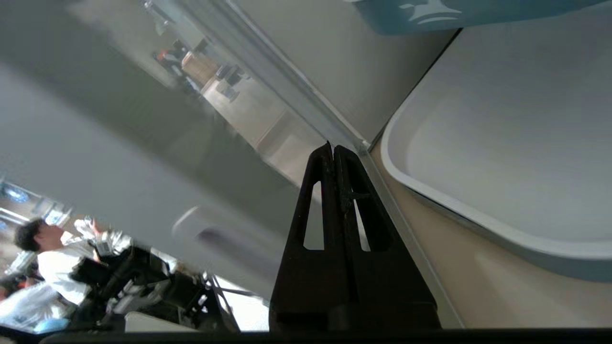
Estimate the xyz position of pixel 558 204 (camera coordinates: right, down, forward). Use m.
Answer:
(0.251, 0.032, 0.309)

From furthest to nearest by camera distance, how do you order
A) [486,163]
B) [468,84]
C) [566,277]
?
[468,84], [486,163], [566,277]

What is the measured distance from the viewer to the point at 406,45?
53.8cm

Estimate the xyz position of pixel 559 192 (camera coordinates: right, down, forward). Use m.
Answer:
(0.256, 0.021, 0.314)

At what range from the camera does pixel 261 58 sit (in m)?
0.444

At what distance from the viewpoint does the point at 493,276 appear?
1.049 ft

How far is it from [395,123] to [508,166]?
6.77 inches

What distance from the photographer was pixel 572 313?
0.260 m

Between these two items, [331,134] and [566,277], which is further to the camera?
[331,134]

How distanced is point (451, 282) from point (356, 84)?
1.083ft

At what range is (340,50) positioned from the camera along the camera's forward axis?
490 mm

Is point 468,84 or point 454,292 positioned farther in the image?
point 468,84

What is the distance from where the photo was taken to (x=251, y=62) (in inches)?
17.94

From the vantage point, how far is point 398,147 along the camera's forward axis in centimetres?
47.7

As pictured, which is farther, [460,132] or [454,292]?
[460,132]

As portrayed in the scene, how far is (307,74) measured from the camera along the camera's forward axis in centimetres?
47.7

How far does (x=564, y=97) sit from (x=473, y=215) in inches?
8.02

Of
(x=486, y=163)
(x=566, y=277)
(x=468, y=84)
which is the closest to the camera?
(x=566, y=277)

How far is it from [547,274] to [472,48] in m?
0.367

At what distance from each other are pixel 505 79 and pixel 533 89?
0.053m

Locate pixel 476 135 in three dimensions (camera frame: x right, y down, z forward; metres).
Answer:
(0.237, -0.051, 0.434)

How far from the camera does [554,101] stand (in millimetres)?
378

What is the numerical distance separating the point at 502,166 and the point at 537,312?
0.557ft
